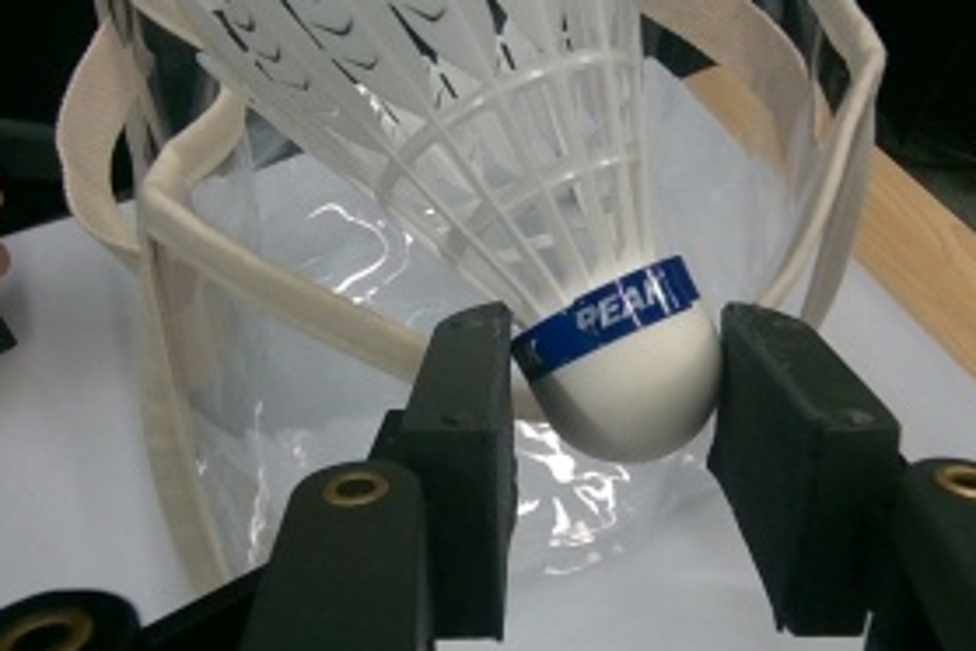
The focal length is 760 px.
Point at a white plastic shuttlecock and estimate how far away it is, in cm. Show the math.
Location: (442, 75)
Opposite edges: (416, 233), (637, 18)
Size in pixels = √((637 - 416)² + (233 - 18)²) = 308 px
Actual size ≈ 4.1 cm
Depth = focal length · actual size / size in pixels = 760 · 4.1 / 308 = 10.1 cm
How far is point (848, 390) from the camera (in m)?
0.084
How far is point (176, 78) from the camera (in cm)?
25.2
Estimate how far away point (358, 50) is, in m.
0.096
